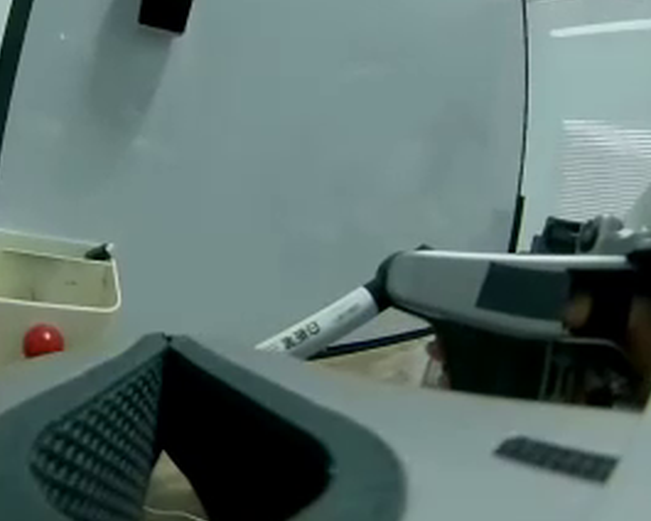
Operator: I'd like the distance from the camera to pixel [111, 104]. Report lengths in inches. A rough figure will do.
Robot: 12 in
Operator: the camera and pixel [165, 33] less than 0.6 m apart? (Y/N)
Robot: Y
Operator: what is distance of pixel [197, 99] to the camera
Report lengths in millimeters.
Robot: 358 mm
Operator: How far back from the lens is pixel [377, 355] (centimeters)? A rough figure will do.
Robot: 75 cm
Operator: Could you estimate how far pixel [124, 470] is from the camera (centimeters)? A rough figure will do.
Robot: 8 cm
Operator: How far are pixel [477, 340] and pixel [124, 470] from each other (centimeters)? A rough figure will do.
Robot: 17 cm
